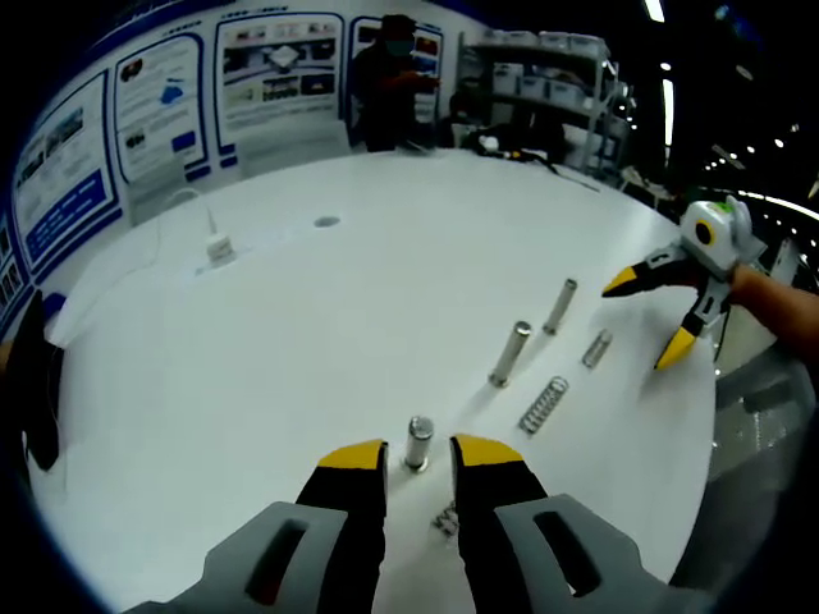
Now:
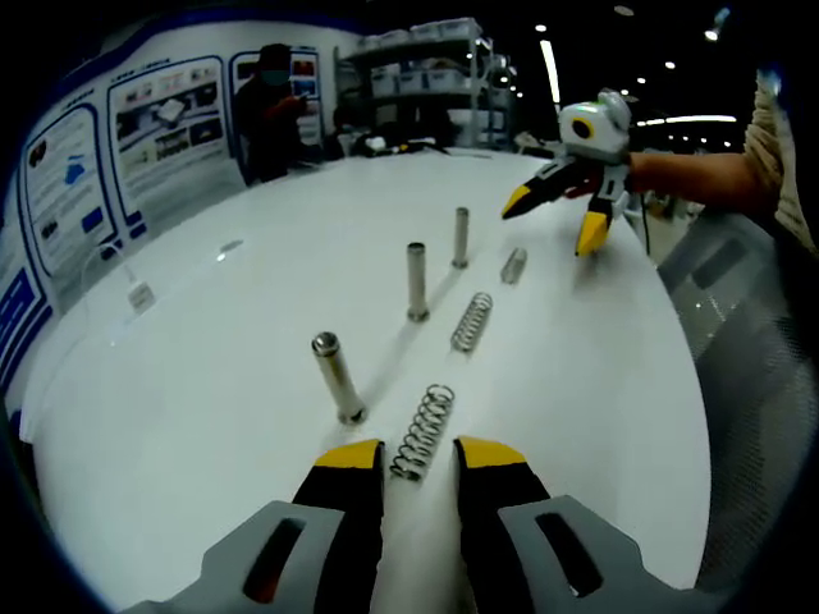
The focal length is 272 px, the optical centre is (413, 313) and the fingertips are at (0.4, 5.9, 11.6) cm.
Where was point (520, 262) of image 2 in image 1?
[603, 345]
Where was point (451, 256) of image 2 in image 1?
[544, 319]
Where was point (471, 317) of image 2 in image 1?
[544, 402]
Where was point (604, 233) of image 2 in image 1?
[686, 352]
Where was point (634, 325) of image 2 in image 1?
[676, 443]
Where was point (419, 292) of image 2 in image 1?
[509, 360]
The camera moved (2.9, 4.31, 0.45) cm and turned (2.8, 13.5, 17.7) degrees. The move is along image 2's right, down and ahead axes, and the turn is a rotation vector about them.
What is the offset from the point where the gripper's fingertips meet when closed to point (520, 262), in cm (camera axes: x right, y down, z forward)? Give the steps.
Same point in image 1: (603, 345)
Lens distortion: significant, but it mostly cancels in the depth
Without the rotation = (603, 345) rotated by (-2.8, -13.5, -17.7) degrees = (523, 310)
Parallax in y = 310 - 262 = 48 px
Pixels from centre = 310 - 313 = -3 px
Depth = (focal length * move down - pixels from centre * move ahead) / parallax = (272 * 4.31 - (-3) * 0.45) / 48 = (1172.32 - (-1.35)) / 48 = 1173.67 / 48 = 24.5 cm
Right of the camera ≈ 10.2 cm
Down from the camera ≈ -4.8 cm
Offset = (right, down, depth) - fingertips = (10.2, -4.8, 24.5) - (0.4, 5.9, 11.6) = (9.8, -10.7, 12.9) cm
Between the fingers? no
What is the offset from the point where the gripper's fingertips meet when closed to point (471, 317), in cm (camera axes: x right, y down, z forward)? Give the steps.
Same point in image 1: (544, 402)
Lens distortion: significant, but it mostly cancels in the depth
Without the rotation = (544, 402) rotated by (-2.8, -13.5, -17.7) degrees = (494, 377)
Parallax in y = 377 - 317 = 60 px
Pixels from centre = 377 - 313 = 64 px
Depth = (focal length * move down - pixels from centre * move ahead) / parallax = (272 * 4.31 - 64 * 0.45) / 60 = (1172.32 - 28.8) / 60 = 1143.52 / 60 = 19.1 cm
Right of the camera = (x - centre x) * depth / focal length = (471 - 413) * 19.1 / 272 = 4.1 cm
Down from the camera = (y - centre y) * depth / focal length = (317 - 313) * 19.1 / 272 = 0.3 cm
Offset = (right, down, depth) - fingertips = (4.1, 0.3, 19.1) - (0.4, 5.9, 11.6) = (3.7, -5.6, 7.5) cm
Between the fingers? no
